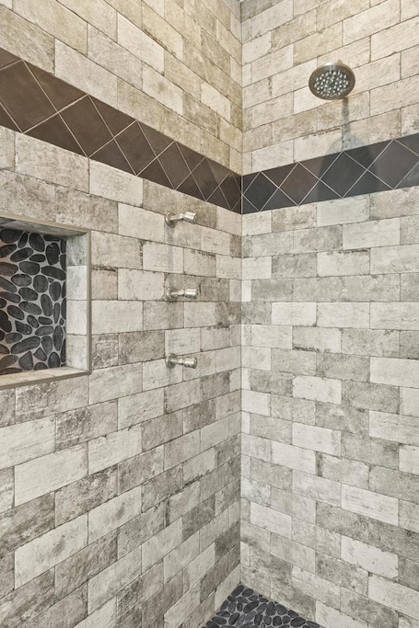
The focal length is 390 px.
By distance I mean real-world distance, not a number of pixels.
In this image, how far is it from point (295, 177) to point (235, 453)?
4.74 feet

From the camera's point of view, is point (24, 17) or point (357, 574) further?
point (357, 574)

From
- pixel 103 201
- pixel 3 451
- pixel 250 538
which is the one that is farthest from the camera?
pixel 250 538

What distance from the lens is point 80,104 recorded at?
1.28 m

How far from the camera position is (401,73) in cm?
159

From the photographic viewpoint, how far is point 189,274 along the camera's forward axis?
5.71 ft

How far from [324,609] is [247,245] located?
1.77m

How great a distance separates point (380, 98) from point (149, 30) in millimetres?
1001

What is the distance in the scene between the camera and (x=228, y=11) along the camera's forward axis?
6.50 ft

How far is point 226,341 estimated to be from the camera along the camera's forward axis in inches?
78.6

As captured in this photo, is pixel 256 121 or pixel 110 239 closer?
pixel 110 239

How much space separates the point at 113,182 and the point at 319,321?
3.56 ft

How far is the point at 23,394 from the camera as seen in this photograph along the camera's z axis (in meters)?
1.15

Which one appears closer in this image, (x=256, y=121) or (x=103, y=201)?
(x=103, y=201)

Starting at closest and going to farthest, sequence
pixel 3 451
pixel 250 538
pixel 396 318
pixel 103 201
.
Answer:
pixel 3 451, pixel 103 201, pixel 396 318, pixel 250 538

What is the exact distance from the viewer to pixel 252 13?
2026 millimetres

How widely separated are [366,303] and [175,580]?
4.69ft

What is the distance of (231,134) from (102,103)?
85 centimetres

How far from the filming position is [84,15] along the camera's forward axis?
4.20 ft

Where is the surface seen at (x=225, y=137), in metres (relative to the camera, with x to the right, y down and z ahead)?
(0.08, -0.90, 1.97)

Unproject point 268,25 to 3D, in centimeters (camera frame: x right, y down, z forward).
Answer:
(31, -149, 197)

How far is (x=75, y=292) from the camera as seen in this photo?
4.40 ft

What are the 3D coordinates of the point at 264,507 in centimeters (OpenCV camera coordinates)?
(29, 99, 201)
